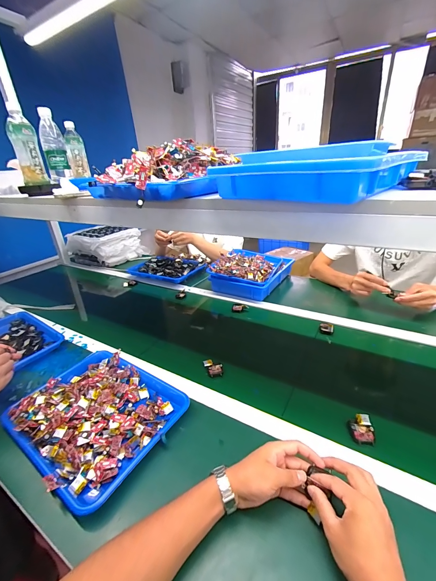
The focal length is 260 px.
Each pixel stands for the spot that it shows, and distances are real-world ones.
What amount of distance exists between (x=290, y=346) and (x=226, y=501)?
967mm

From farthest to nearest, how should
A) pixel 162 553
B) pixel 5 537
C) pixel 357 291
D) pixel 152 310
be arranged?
pixel 152 310 > pixel 357 291 > pixel 5 537 > pixel 162 553

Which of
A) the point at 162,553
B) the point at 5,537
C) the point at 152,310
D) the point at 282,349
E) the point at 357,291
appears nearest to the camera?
the point at 162,553

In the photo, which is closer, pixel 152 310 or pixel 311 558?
pixel 311 558

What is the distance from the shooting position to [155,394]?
571mm

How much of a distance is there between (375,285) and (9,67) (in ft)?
5.385

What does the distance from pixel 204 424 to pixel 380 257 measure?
88.5 centimetres

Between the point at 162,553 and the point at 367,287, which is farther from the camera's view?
the point at 367,287

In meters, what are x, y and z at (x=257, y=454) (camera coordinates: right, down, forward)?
(0.058, 0.242, 0.383)

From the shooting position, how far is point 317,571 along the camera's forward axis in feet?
1.057

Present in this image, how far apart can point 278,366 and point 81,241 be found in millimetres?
1190

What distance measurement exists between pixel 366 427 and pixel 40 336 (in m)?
0.883

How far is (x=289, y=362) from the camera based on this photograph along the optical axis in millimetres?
1251

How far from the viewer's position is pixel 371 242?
321 millimetres

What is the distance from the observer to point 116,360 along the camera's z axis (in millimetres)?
648

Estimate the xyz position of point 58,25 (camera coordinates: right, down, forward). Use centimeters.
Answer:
(-72.3, -120.3, 118.0)

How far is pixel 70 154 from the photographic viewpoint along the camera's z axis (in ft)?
2.857

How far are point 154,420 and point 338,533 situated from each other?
336mm

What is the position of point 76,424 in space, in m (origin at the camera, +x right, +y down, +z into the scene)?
(-0.267, 0.254, 0.492)

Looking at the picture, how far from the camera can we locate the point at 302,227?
34.3 centimetres

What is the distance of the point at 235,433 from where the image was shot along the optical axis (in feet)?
1.607

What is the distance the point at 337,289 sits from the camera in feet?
3.188

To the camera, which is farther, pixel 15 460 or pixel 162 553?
pixel 15 460
